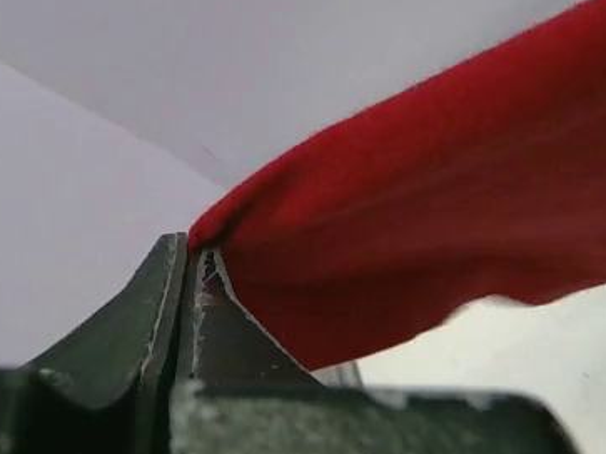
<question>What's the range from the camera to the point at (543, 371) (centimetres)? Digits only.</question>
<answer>57.7</answer>
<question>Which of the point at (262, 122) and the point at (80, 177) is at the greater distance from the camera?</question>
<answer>point at (262, 122)</answer>
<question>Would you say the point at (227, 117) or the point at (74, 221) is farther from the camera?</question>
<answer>point at (227, 117)</answer>
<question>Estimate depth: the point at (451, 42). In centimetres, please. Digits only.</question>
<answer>70.7</answer>
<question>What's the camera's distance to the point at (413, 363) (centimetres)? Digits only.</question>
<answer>66.2</answer>
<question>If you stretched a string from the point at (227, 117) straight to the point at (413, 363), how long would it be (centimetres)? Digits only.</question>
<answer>32.0</answer>
